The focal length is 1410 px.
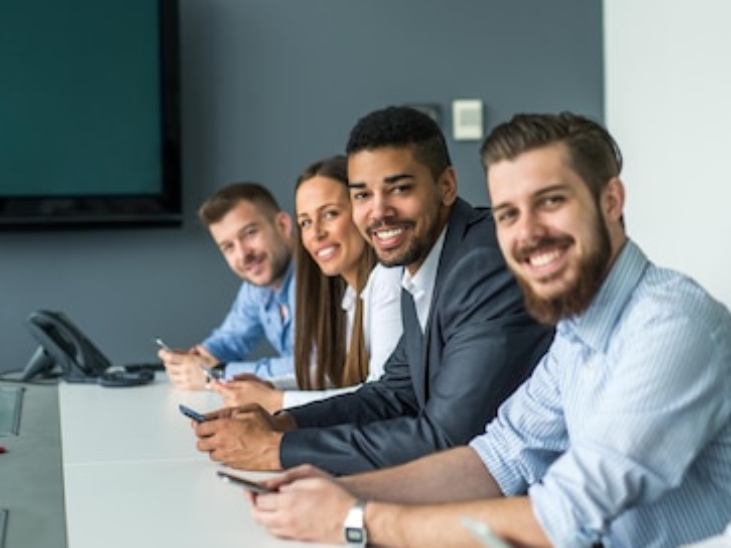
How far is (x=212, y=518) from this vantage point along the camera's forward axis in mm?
2177

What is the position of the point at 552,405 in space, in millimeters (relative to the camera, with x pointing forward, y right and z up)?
(2188, 290, -204)

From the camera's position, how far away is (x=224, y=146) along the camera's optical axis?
17.6 ft

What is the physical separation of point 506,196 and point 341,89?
11.1 feet

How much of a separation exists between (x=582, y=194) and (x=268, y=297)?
2.62m

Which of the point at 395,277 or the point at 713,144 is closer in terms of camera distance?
the point at 395,277

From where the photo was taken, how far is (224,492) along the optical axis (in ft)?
7.78

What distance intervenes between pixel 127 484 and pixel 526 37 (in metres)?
3.51

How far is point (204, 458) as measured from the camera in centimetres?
270

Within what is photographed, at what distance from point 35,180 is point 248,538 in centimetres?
334

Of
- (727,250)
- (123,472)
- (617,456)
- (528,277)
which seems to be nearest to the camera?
(617,456)

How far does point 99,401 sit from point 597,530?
2042 mm

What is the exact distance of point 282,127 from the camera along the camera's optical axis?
17.7 ft

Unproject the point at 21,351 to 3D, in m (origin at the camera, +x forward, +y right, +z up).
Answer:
(5.31, -1.28, -0.29)

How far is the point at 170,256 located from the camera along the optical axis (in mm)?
5387

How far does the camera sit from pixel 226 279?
5.42 metres

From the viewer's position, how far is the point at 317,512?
1.98 m

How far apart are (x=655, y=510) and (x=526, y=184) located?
1.67ft

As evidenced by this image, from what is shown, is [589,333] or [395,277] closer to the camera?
[589,333]

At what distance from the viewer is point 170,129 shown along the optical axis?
519 cm

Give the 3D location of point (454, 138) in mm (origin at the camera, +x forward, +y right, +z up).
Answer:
(5513, 347, 532)

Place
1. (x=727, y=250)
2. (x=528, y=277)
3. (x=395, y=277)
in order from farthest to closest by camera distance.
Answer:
1. (x=727, y=250)
2. (x=395, y=277)
3. (x=528, y=277)
